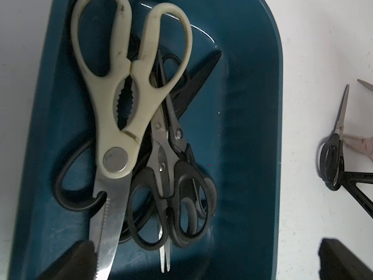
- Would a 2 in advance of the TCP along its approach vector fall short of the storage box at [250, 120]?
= yep
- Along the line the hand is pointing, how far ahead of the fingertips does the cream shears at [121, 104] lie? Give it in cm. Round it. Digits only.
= 10
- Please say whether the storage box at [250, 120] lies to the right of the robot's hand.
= yep
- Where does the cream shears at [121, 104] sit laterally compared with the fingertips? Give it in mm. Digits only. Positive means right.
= -62
